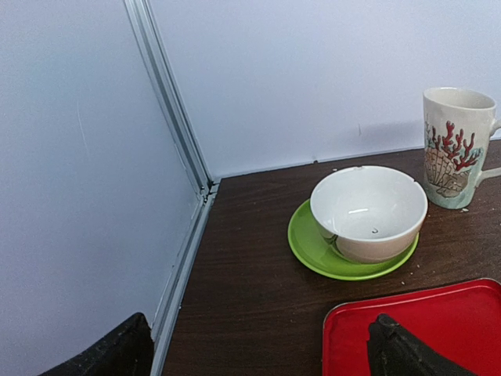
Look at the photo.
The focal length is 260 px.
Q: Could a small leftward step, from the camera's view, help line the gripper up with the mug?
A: no
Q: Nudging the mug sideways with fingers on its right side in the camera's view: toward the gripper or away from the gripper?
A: toward the gripper
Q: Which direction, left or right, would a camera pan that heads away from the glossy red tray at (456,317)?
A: left
